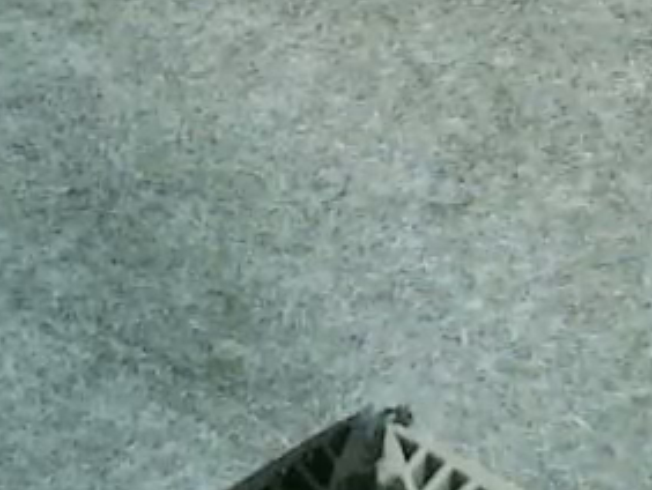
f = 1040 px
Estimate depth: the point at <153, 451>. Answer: 7.7 inches.
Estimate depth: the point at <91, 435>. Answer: 7.7 inches.
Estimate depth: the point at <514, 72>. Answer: 8.9 inches.
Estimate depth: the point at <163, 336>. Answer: 8.0 inches.
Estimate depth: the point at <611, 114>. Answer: 8.7 inches.
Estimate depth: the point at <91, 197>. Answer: 8.5 inches.
